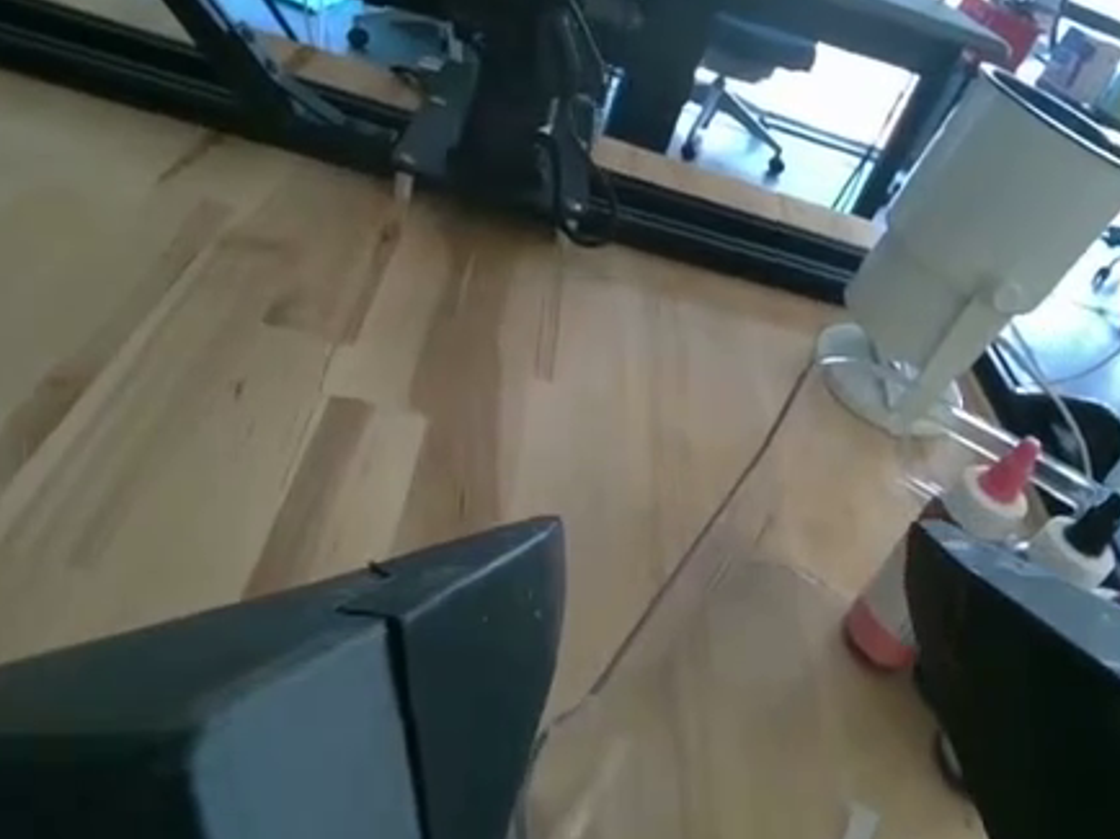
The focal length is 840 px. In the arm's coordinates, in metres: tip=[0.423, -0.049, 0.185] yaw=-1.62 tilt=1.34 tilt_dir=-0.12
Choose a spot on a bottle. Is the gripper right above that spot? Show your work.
Bottle: at (981, 502)
Spot straight below the gripper: below the image
Gap right in the image ≈ 0.142 m
Gap up in the image ≈ 0.163 m
Image right, in the arm's axes = (cos(yaw), sin(yaw)) = (cos(-1.62), sin(-1.62)) = (-0.049, -0.999)
Image up, in the arm's axes = (-sin(yaw), cos(yaw)) = (0.999, -0.049)
Move = gap right × image right + gap up × image up = 0.142 × (-0.049, -0.999) + 0.163 × (0.999, -0.049) = (0.156, -0.150) m
Goal = tip + move = (0.423, -0.049) + (0.156, -0.150) = (0.579, -0.199) m
Length of the move = √(0.156² + (-0.150)²) = 0.216 m
Lined up (within 0.02 m)? 0.216 ≥ 0.02, so no
